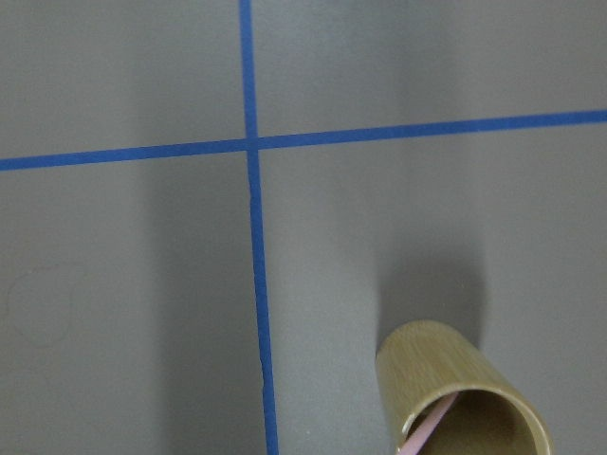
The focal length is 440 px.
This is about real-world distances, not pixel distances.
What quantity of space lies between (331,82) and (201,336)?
0.775 ft

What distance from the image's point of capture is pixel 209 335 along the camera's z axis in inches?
14.57

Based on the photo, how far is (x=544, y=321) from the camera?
1.136ft

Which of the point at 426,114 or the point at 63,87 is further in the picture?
the point at 63,87

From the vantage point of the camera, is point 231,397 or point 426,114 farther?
point 231,397

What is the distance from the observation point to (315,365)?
363 mm

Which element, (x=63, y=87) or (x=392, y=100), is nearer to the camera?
(x=392, y=100)

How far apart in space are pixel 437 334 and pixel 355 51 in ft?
0.744

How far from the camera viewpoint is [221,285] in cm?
36.8

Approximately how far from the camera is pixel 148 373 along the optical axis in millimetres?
376

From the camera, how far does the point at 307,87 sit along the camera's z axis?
355 millimetres

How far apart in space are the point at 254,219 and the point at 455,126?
0.581 ft

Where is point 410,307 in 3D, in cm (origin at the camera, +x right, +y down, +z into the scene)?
(8.5, 6.6, 35.5)

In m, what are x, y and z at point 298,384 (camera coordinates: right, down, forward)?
(-0.005, 0.132, 0.365)

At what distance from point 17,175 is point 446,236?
1.206ft

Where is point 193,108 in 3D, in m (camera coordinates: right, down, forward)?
(-0.093, -0.098, 0.364)

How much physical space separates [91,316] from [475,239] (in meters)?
0.329

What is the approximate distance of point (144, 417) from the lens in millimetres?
378

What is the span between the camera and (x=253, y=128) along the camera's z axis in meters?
0.360

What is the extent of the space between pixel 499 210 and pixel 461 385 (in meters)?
0.167

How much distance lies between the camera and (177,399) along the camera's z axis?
0.375m
